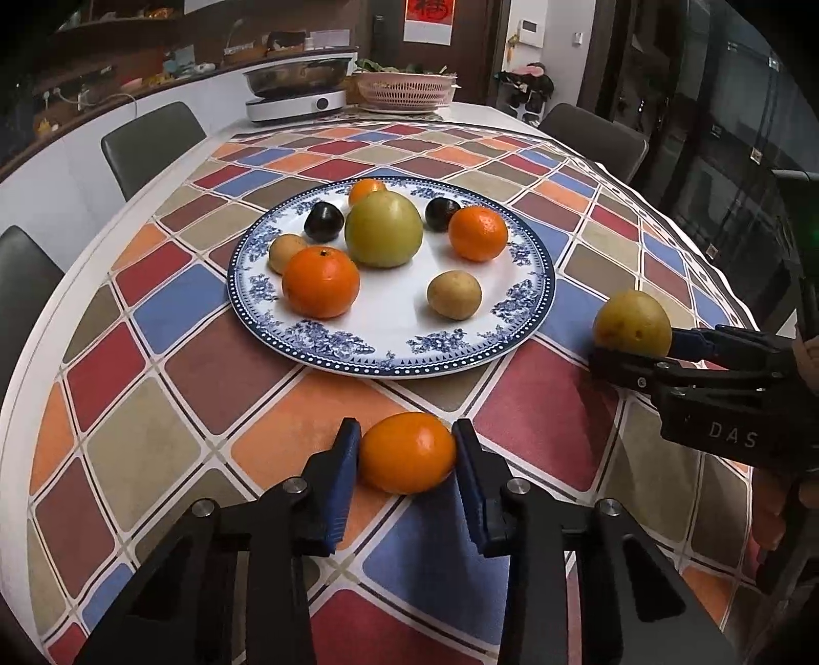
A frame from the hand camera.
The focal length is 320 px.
Query: Tell me if the green apple would slide into a 80 mm opening without touching the sides.
A) No
B) Yes
Result: B) Yes
Query: What is the distance between the camera and the blue-and-white plate?
A) 325 mm
B) 180 mm
Result: B) 180 mm
Query: which one is more distant the hotpot cooker or the pear
A) the pear
B) the hotpot cooker
Result: B) the hotpot cooker
Query: distance the hotpot cooker @ (297, 97) and the small orange @ (407, 453)
A) 1020 mm
B) 496 mm
C) 711 mm
D) 1464 mm
Result: C) 711 mm
Query: Tell me how far it is between the blue-and-white plate @ (533, 287) and the pink basket @ (405, 92).
A) 1000 mm
B) 221 mm
C) 365 mm
D) 604 mm
Result: D) 604 mm
Query: If you measured from the camera, would the pink basket or the small orange be closer?
A) the pink basket
B) the small orange
Result: B) the small orange
